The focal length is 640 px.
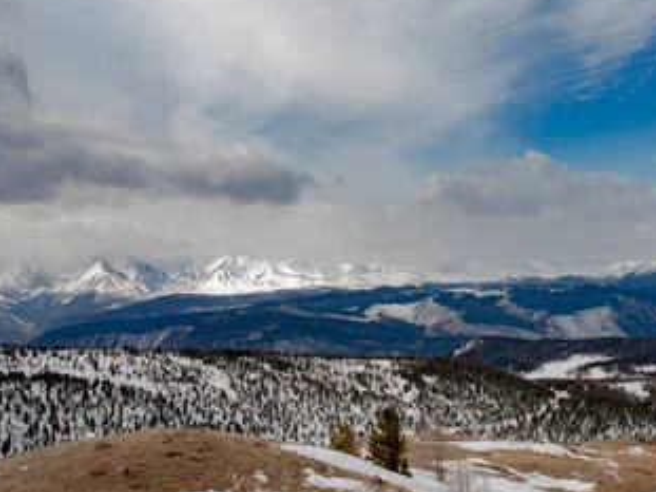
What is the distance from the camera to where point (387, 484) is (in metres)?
62.2

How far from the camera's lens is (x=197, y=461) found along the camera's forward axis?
57804 millimetres

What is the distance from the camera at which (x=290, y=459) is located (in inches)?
2440

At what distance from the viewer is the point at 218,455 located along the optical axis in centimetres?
5979

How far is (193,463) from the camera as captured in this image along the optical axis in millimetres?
57264

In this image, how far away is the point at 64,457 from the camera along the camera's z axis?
58760 mm

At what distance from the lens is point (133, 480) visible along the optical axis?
53.4 meters

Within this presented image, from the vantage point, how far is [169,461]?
57.2 metres

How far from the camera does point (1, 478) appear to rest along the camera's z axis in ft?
187

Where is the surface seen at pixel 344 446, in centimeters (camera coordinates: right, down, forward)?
(265, 2452, 8115)
